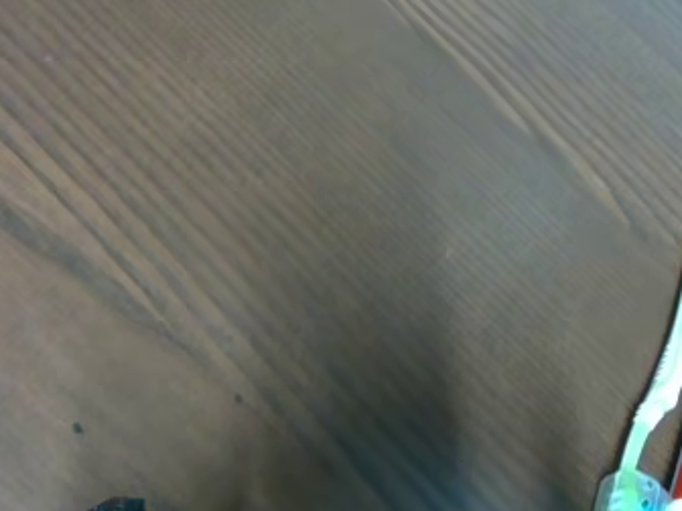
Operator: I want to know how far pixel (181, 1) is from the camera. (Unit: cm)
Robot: 28 cm
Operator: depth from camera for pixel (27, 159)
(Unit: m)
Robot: 0.22 m
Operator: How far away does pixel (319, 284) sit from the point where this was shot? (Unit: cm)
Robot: 23 cm
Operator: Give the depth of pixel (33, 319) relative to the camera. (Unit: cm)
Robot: 19 cm
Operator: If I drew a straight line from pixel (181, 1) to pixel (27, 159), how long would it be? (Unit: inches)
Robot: 4 in
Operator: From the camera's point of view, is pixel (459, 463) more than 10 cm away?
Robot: yep
